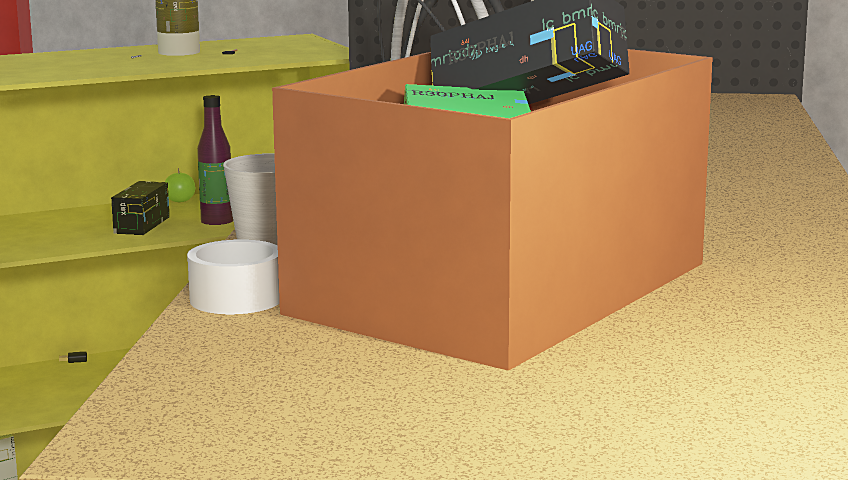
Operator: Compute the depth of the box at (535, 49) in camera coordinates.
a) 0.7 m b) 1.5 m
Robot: b
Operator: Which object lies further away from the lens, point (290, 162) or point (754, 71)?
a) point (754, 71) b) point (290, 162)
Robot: a
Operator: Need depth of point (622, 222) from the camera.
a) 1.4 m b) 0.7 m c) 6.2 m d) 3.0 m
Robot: a
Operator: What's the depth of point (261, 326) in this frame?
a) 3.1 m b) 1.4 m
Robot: b
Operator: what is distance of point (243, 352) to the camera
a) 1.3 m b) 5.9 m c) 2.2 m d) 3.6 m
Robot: a
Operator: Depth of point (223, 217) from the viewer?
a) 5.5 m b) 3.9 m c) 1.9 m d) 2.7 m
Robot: d
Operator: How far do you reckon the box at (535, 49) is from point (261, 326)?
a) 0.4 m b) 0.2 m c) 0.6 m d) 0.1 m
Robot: a
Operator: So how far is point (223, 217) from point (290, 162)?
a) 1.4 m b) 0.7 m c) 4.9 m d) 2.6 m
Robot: a
